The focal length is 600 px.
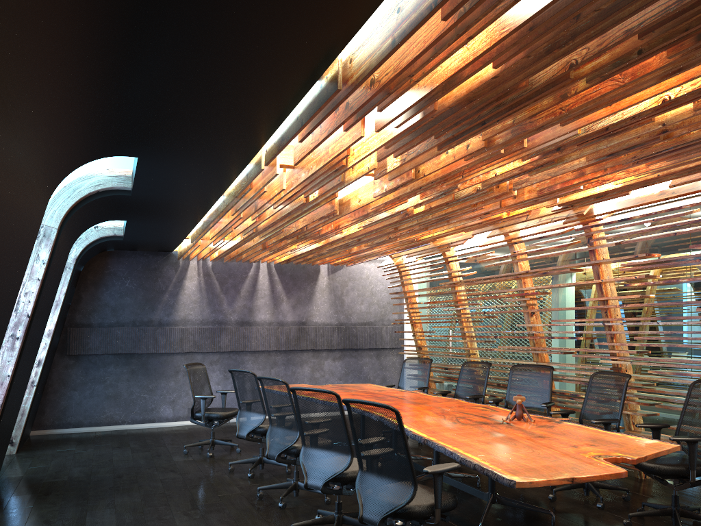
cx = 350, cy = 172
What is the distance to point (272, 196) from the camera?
5.93 m

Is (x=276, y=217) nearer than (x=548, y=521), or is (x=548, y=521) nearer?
(x=548, y=521)

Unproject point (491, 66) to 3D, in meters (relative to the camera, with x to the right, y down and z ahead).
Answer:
(0.77, -0.58, 3.26)

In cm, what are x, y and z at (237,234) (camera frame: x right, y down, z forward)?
(-153, 84, 814)

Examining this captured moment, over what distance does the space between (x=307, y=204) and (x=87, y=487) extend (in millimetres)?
3724

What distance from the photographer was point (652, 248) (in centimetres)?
731

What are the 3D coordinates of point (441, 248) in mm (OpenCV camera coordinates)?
(1367, 1145, 9045)

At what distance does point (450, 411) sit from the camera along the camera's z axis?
608 cm

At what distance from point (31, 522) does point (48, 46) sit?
4425 millimetres

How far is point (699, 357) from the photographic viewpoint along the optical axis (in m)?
6.50

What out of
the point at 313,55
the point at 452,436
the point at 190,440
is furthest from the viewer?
the point at 190,440

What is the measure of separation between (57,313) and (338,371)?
534cm

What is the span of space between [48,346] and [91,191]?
12.2 ft

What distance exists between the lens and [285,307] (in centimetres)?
1159

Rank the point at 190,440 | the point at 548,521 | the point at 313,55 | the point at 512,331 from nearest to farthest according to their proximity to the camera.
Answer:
the point at 313,55 < the point at 548,521 < the point at 512,331 < the point at 190,440

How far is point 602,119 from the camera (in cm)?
400

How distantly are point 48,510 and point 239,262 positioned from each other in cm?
621

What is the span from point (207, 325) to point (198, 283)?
78cm

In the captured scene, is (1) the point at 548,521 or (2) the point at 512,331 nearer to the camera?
(1) the point at 548,521

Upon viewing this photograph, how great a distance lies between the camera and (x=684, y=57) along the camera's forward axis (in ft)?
9.82

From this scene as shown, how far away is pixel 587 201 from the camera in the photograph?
20.2 ft

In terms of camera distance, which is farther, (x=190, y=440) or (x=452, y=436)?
(x=190, y=440)

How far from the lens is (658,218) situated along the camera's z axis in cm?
567
